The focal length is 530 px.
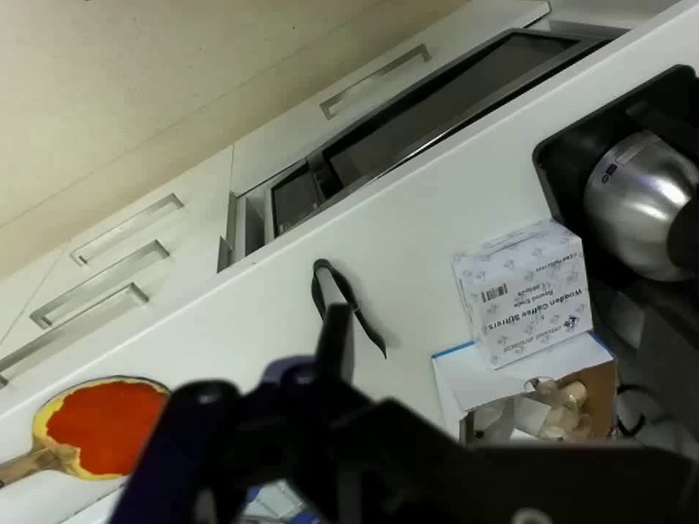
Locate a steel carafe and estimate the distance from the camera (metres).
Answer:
(639, 204), 0.568 metres

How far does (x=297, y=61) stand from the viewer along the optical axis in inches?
49.39

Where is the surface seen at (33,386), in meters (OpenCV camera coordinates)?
(-0.359, 0.142, 0.646)

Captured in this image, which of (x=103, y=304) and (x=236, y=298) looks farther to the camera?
(x=103, y=304)

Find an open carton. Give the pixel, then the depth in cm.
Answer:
(464,379), 70.5 cm

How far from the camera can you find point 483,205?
0.64 metres

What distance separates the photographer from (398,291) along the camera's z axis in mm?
684

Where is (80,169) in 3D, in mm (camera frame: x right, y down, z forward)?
(-621, -216, 1303)

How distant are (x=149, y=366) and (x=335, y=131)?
514 mm

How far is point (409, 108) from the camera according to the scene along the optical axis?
2.912ft

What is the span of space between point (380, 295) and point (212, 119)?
80.5 cm

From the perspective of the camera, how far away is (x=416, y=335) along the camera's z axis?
72.6 cm

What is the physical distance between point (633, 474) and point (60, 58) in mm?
1351

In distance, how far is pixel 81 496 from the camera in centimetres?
72.7

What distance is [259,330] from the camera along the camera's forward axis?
667 mm

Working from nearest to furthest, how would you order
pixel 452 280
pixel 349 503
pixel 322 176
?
pixel 349 503
pixel 452 280
pixel 322 176

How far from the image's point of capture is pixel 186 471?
88 mm

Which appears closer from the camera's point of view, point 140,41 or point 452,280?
point 452,280

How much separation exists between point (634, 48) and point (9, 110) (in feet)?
4.02
